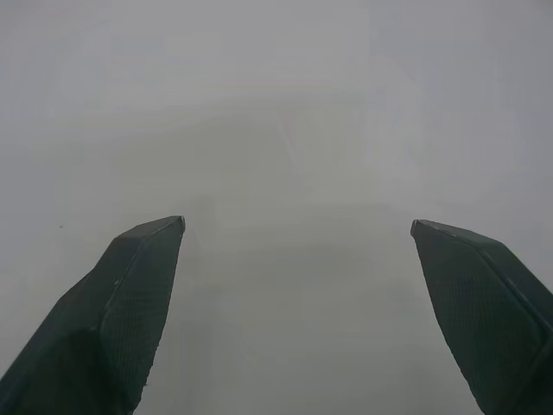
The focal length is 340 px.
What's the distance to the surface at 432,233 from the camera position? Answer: Estimated at 0.091 m.
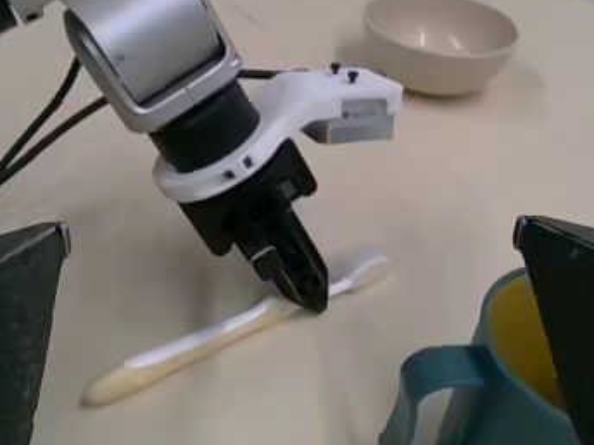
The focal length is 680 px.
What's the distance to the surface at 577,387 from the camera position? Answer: Estimated at 0.088 m.
